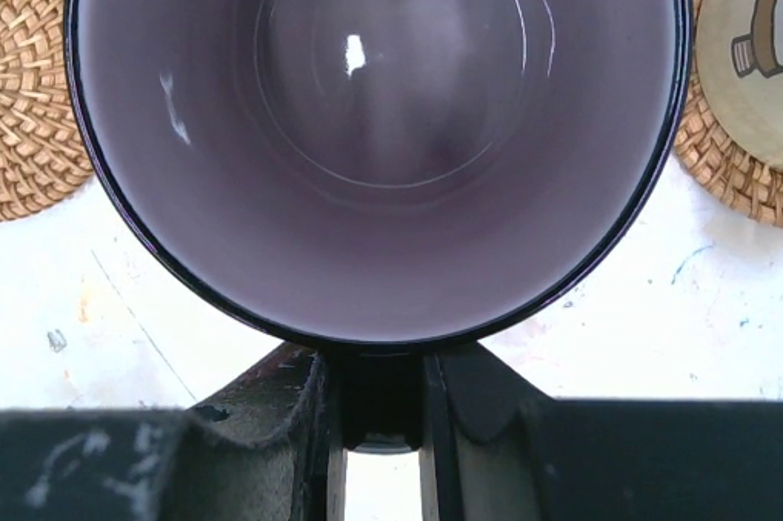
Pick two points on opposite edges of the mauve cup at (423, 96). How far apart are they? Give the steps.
Actual size ≈ 9.0 cm
Endpoints: (73, 96), (682, 96)
Apparent size = 682 - 73 = 609 px
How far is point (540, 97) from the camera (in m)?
0.12
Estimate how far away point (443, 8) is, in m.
0.13
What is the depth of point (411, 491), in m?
0.20
